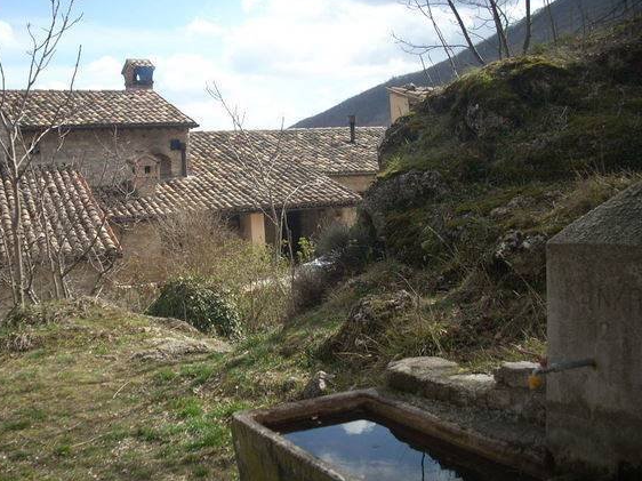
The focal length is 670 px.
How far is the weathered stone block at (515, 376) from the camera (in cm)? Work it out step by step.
Endpoints: (493, 373), (540, 375)
Real size ≈ 25.3 cm
Size in the image = sqrt((540 - 493)^2 + (375 - 373)^2) = 47 px
Depth = focal length * real size / size in the image = 670 * 25.3 / 47 = 360.7 cm
